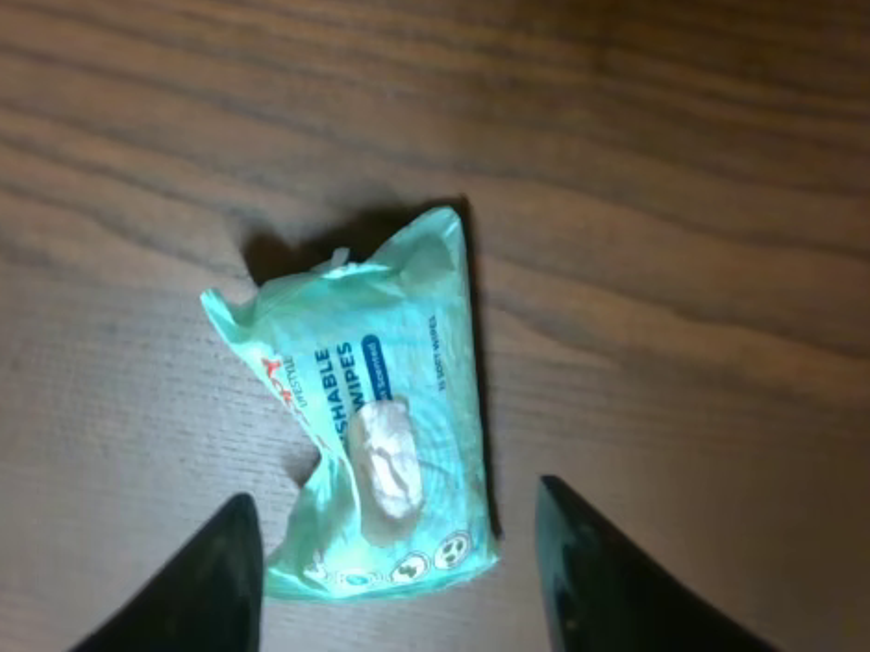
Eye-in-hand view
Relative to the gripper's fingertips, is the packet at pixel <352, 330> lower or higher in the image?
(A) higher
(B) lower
(A)
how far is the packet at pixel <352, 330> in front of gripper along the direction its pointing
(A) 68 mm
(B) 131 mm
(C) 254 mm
(A)
